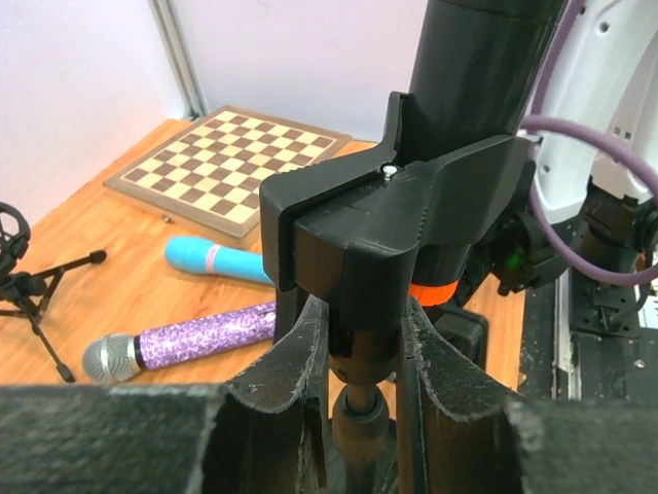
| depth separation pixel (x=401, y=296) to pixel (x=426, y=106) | 27 mm |
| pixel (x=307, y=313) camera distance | 114 mm |
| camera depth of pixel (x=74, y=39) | 714 mm |
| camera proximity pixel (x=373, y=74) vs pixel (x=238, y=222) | pixel (x=238, y=222) |
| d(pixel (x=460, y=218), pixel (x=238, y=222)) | 520 mm |
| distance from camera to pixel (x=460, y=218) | 123 mm |
